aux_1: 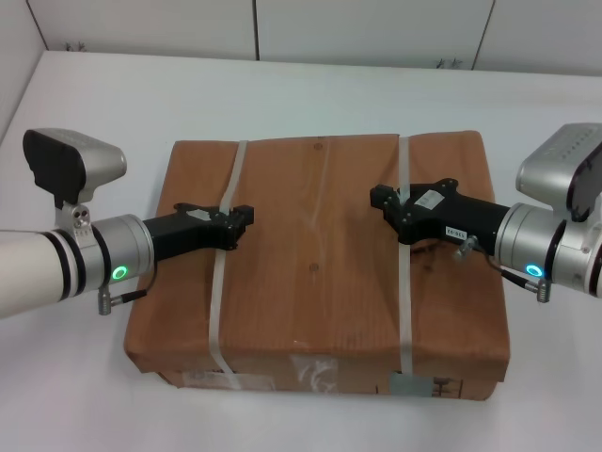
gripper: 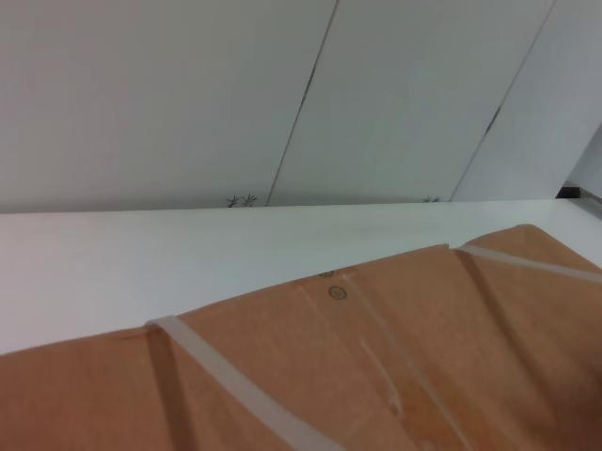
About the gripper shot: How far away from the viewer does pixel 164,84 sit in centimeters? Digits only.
47.9
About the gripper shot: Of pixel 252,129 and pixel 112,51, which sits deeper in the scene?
pixel 252,129
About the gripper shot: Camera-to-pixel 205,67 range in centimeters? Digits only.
49.0
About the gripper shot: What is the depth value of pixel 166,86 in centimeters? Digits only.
48.1
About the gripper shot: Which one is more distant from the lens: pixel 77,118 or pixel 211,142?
pixel 211,142
